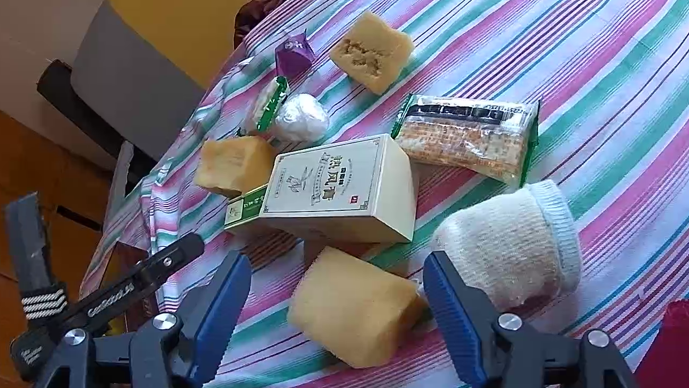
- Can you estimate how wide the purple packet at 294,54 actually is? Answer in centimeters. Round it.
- 5 cm
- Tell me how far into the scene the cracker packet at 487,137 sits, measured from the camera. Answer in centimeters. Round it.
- 17 cm
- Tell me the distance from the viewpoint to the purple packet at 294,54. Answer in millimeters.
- 357 mm
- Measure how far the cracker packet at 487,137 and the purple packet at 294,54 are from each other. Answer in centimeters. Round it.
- 25 cm
